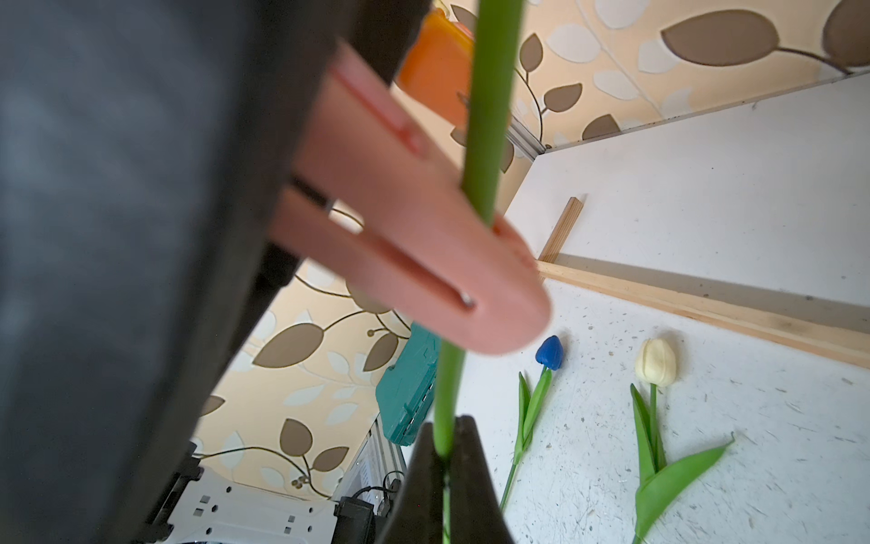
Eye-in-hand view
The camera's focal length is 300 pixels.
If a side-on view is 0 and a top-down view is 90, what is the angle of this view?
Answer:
22 degrees
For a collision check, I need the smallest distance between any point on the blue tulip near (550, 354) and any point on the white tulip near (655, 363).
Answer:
10.6cm
